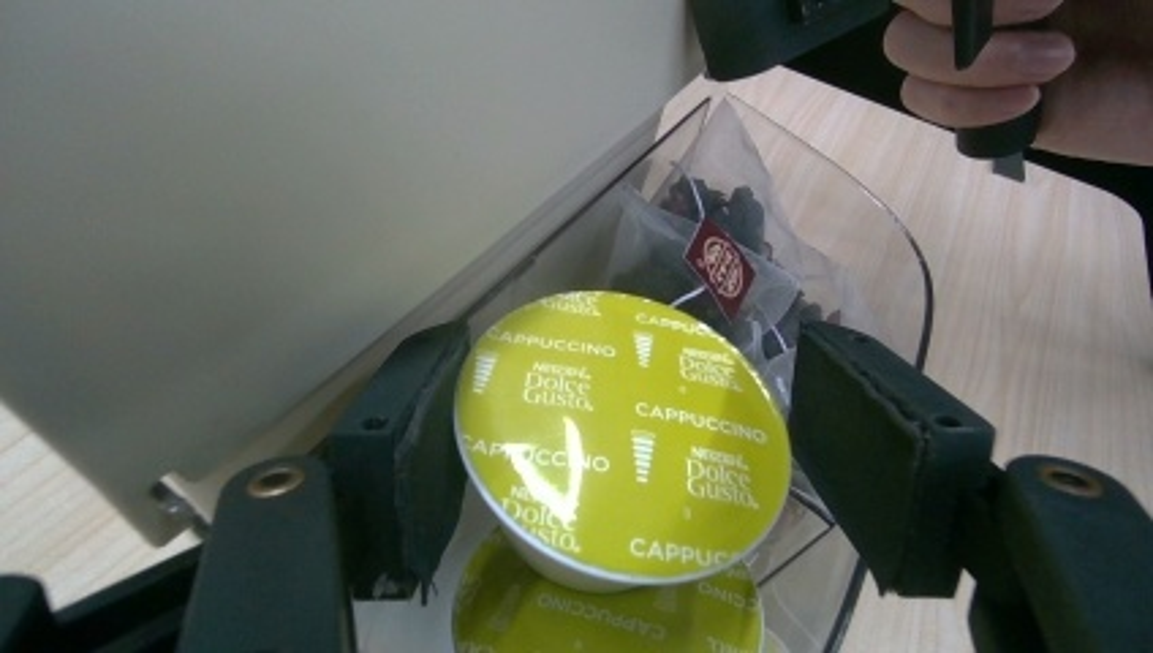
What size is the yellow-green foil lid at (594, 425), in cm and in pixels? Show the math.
Real size ≈ 4.6 cm
Edge pixels: (469, 362), (776, 516)
Apparent size = √((776 - 469)² + (516 - 362)²) = 343 px
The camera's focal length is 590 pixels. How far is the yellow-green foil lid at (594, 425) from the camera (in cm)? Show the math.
Depth = focal length · real size / apparent size = 590 · 4.6 / 343 = 7.9 cm
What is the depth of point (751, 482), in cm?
7.6
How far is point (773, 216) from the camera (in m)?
0.17
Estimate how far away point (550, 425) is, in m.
0.08
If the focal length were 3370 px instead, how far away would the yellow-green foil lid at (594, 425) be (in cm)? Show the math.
Depth = focal length · real size / apparent size = 3370 · 4.6 / 343 = 45.2 cm
